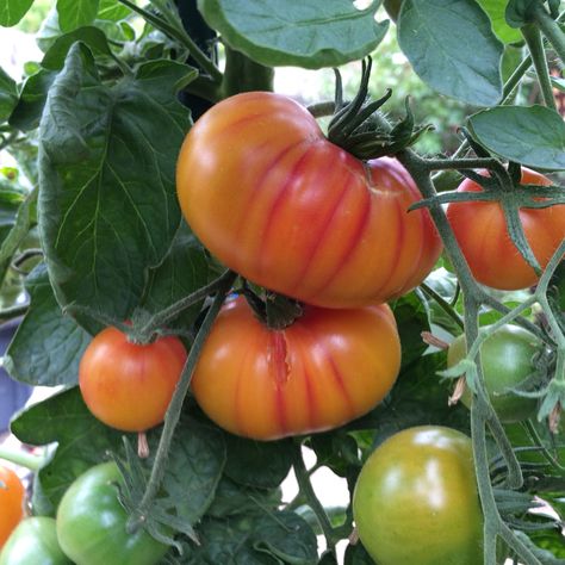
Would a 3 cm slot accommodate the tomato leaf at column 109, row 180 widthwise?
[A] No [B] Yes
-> A
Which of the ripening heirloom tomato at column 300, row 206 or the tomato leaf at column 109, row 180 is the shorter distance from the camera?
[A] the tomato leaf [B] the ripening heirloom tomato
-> B
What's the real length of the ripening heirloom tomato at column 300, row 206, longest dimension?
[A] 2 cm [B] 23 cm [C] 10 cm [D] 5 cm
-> C
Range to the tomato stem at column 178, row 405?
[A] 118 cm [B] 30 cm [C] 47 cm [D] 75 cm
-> C
